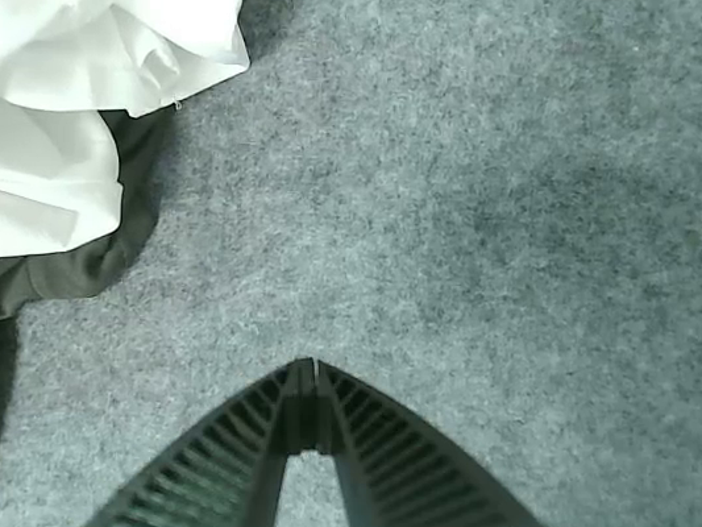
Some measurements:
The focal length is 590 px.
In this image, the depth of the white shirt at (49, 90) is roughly 0.162 meters.
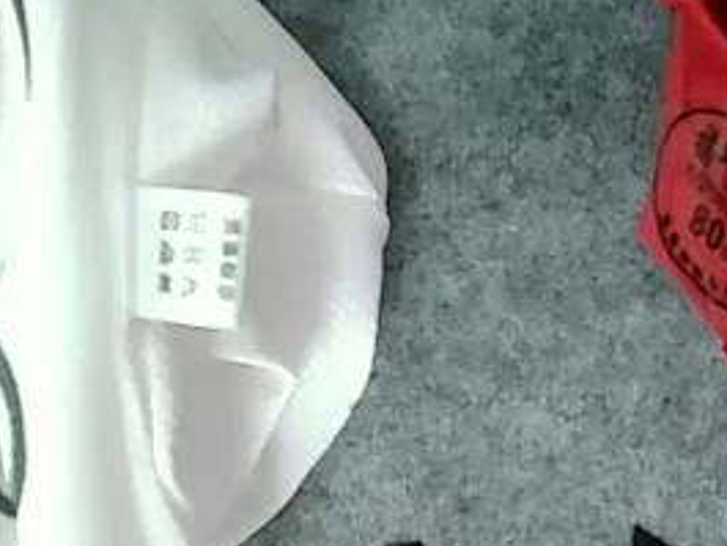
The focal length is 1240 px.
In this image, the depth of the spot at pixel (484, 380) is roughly 0.185 meters.
